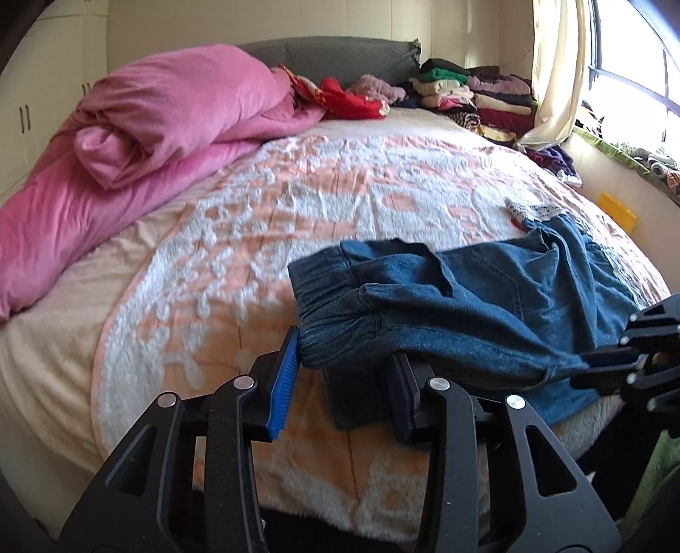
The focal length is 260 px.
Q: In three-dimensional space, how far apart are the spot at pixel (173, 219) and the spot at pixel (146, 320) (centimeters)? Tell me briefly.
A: 20.7 centimetres
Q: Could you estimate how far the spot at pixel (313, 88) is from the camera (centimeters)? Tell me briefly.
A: 95.4 centimetres from the camera.
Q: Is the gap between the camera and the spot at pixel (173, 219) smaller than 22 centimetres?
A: no
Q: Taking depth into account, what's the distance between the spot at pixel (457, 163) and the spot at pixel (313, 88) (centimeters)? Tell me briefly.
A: It comes to 82.3 centimetres.
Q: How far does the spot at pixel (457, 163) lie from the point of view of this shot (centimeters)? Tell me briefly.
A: Around 50.2 centimetres.
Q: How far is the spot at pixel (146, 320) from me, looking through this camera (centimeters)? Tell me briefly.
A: The spot at pixel (146, 320) sits about 18.5 centimetres away.
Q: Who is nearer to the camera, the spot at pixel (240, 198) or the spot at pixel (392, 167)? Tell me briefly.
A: The spot at pixel (240, 198) is nearer the lens.
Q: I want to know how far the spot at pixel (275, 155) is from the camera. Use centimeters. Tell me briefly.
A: About 51.5 centimetres from the camera.
